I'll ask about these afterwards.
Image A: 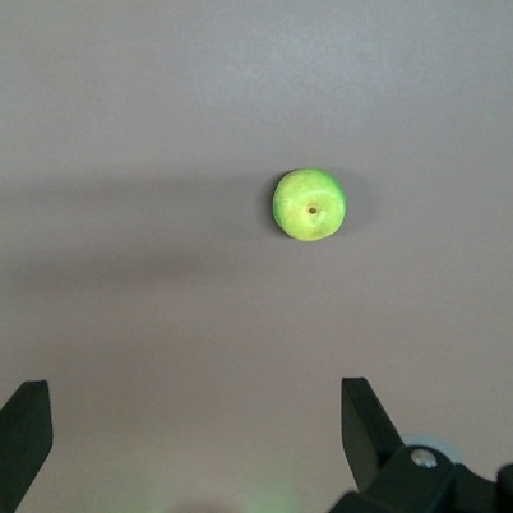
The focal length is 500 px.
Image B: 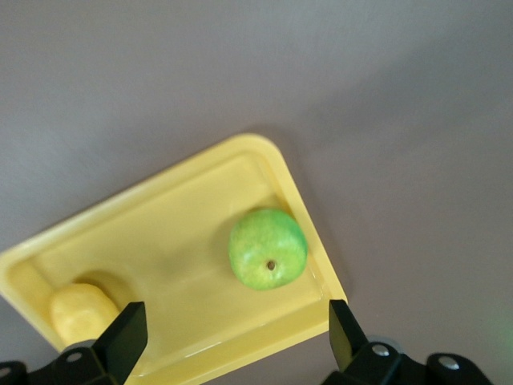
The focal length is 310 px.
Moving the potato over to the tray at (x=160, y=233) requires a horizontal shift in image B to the right.
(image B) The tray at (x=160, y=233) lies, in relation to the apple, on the left side of it in the image.
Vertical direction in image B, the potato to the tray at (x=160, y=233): up.
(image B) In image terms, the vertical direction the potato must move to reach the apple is up.
